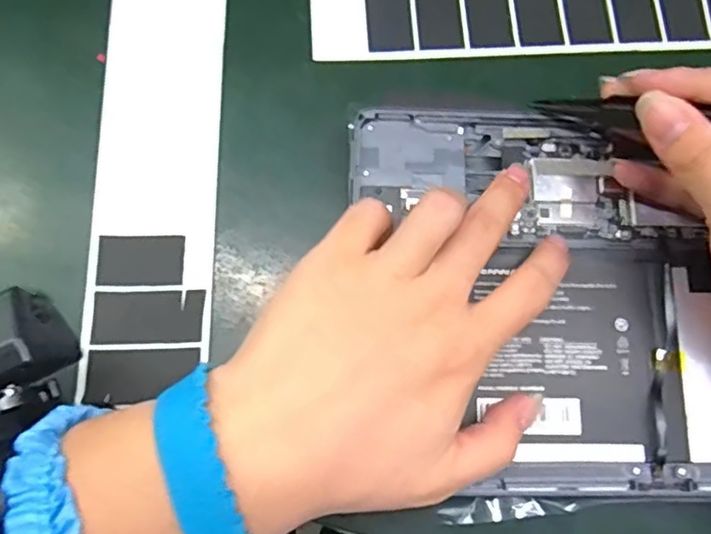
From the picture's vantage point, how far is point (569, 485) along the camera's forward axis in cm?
24.6

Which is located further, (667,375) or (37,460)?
(667,375)

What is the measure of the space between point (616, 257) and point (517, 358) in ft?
0.21

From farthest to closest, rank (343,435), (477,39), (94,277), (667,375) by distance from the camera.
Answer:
(477,39) → (94,277) → (667,375) → (343,435)

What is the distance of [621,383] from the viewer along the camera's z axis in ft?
0.84

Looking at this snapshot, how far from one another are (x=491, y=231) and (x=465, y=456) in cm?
8.6

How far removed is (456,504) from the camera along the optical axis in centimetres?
25.0

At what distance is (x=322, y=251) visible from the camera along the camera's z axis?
9.11 inches

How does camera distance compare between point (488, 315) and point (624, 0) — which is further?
point (624, 0)

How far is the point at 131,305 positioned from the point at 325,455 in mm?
137

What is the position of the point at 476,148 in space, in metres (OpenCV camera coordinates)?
(0.056, -0.055, 0.282)

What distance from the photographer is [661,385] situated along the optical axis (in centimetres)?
25.5

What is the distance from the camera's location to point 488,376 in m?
0.26

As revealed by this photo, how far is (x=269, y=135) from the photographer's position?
1.016 ft

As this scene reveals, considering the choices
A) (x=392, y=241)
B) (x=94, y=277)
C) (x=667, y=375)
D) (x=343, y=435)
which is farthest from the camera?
(x=94, y=277)

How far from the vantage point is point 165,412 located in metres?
0.20

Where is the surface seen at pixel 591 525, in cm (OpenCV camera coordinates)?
(10.1, 11.0, 26.1)

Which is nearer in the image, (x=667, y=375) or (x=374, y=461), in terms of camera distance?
(x=374, y=461)

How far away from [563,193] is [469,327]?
92 mm

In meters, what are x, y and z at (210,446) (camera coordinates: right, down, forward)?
(-0.043, 0.054, 0.189)

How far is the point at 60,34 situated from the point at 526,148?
243 mm

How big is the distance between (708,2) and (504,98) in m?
0.14

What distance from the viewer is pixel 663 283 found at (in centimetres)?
26.7
